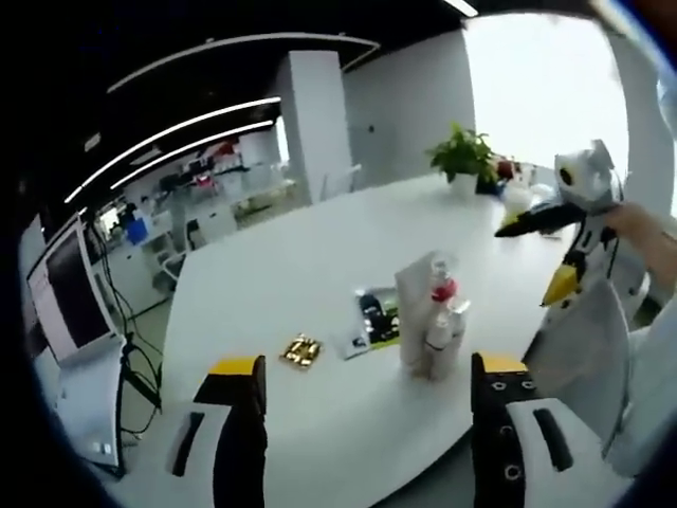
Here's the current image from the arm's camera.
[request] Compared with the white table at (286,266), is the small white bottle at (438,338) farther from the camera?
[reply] no
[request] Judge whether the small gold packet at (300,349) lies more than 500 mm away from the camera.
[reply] no
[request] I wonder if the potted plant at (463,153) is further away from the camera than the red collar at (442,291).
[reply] yes
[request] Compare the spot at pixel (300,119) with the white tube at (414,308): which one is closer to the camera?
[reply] the white tube at (414,308)
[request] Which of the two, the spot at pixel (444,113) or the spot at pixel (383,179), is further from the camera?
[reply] the spot at pixel (383,179)
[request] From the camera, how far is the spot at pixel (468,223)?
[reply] approximately 733 mm
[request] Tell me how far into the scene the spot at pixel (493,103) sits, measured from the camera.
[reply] approximately 1549 mm
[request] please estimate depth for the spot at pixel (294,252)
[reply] approximately 703 mm
